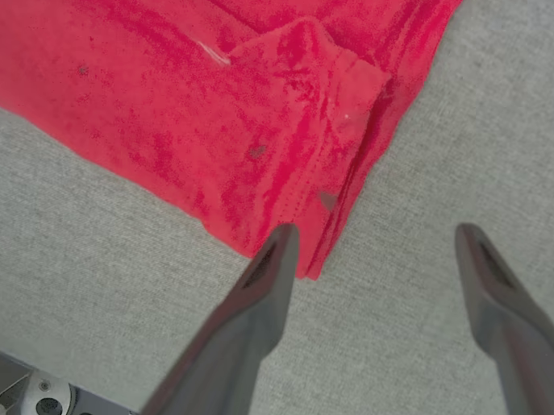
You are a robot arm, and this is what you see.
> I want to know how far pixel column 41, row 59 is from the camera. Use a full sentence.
Pixel column 41, row 59 is at a depth of 0.179 m.
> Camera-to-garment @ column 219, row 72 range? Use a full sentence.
The depth at the garment @ column 219, row 72 is 0.165 m.
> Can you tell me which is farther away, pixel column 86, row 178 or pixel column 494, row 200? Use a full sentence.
Given pixel column 86, row 178 and pixel column 494, row 200, the farther one from the lens is pixel column 86, row 178.
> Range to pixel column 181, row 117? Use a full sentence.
The camera is separated from pixel column 181, row 117 by 0.171 m.
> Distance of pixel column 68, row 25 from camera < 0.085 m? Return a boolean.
false
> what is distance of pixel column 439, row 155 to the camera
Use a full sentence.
Pixel column 439, row 155 sits 0.158 m from the camera.
